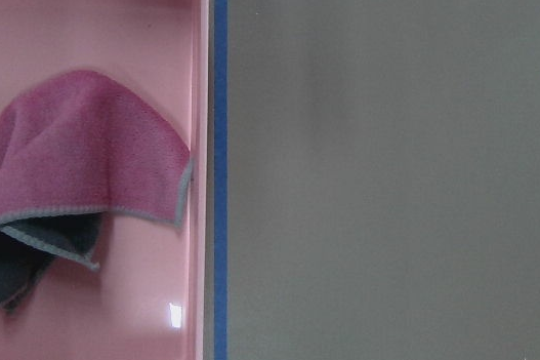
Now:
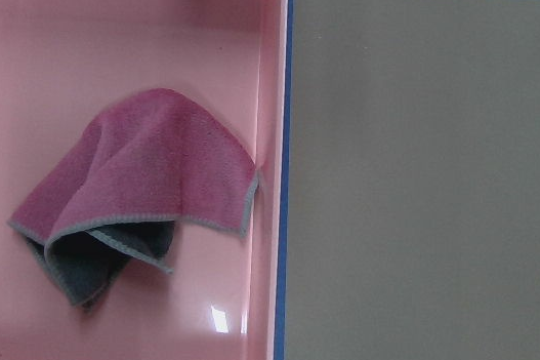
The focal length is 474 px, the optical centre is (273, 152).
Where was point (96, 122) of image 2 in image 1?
[11, 108]
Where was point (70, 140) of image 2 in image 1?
out of view
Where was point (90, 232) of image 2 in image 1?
[1, 228]
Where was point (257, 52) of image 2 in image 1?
[189, 30]
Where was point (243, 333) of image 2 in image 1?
[182, 328]
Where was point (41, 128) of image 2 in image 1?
out of view
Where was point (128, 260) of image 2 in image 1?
[51, 256]
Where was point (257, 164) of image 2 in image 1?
[192, 150]
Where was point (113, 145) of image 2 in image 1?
[28, 132]
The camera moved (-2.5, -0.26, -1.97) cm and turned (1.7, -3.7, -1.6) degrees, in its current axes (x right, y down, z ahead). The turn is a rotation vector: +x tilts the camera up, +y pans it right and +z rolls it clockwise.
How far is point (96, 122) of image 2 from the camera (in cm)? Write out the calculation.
Match in image 1: (11, 108)
Lens distortion: small
Corrected for the turn = (11, 108) rotated by (-1.7, 3.7, 1.6) degrees = (51, 117)
Parallax in x = 51 - 96 = -45 px
Pixels from centre = 51 - 273 = -222 px
Depth = (focal length * move right - pixels from centre * move ahead) / parallax = (474 * (-2.5) - (-222) * (-1.97)) / (-45) = (-1185 - 437.34) / (-45) = -1622.34 / (-45) = 36.1 cm
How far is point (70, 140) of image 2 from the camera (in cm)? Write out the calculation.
Match in image 1: out of view, so can't triangulate
Depth by eye ~ 37.2 cm
